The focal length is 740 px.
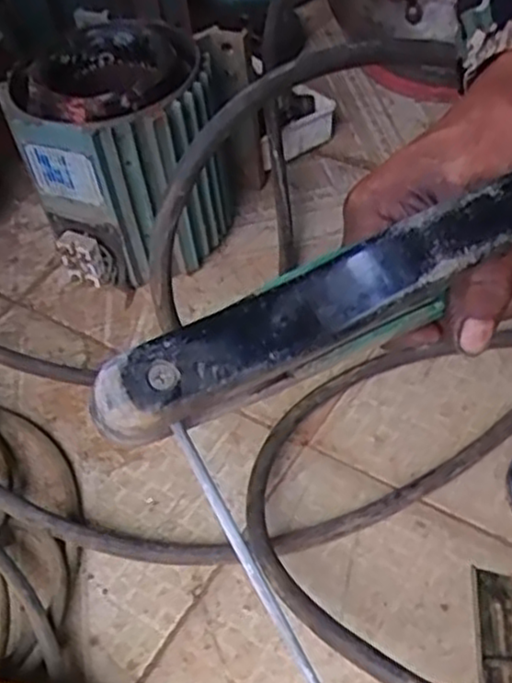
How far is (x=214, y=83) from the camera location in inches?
24.73

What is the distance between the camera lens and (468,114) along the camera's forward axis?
1.010ft

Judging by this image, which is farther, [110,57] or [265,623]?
[110,57]

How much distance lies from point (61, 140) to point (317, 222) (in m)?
0.249

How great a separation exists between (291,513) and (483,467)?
138mm

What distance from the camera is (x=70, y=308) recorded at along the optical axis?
0.677 metres

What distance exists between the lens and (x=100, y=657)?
1.494 feet

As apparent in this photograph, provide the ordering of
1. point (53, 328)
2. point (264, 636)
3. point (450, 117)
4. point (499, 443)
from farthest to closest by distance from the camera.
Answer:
point (53, 328)
point (499, 443)
point (264, 636)
point (450, 117)

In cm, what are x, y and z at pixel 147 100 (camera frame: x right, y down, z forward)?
(-8.3, -18.5, 57.7)

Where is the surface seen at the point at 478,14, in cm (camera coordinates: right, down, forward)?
(10.5, -15.4, 35.0)

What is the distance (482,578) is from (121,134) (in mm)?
412

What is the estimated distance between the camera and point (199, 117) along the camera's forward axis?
0.618 m

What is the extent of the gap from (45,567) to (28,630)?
41 millimetres

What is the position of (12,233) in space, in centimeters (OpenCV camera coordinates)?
(-25.4, -11.3, 77.9)

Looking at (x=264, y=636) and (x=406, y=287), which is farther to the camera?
(x=264, y=636)

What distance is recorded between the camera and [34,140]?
1.982 ft

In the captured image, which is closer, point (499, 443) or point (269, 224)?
point (499, 443)

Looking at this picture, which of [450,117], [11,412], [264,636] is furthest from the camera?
[11,412]

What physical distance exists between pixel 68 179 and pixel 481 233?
1.440 feet

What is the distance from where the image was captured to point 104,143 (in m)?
0.576

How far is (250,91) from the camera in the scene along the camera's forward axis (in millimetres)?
418

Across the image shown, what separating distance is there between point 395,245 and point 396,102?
0.634 m

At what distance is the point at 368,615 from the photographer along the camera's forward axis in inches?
17.74
